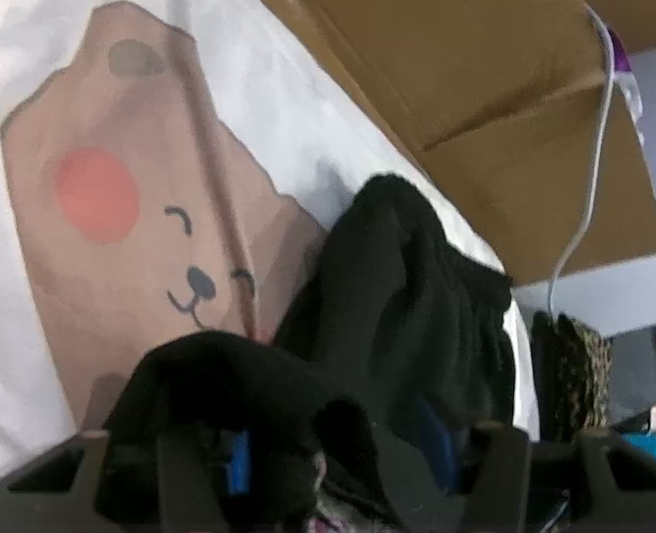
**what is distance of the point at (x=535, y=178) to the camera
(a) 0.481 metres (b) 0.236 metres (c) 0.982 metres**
(a) 0.481 metres

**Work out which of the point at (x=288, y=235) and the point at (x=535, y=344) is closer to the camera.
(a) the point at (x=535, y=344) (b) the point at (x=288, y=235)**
(b) the point at (x=288, y=235)

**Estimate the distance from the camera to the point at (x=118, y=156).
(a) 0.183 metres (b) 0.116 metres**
(a) 0.183 metres

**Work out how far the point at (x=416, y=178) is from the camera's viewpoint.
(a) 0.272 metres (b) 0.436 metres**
(b) 0.436 metres

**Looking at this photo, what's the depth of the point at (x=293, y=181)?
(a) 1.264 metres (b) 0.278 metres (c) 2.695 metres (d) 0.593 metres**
(b) 0.278 metres

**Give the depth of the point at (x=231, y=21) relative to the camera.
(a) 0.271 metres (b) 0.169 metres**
(a) 0.271 metres

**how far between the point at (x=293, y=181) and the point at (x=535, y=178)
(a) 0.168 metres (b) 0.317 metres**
(b) 0.317 metres

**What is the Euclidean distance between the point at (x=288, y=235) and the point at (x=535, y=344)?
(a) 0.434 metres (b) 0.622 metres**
(a) 0.434 metres

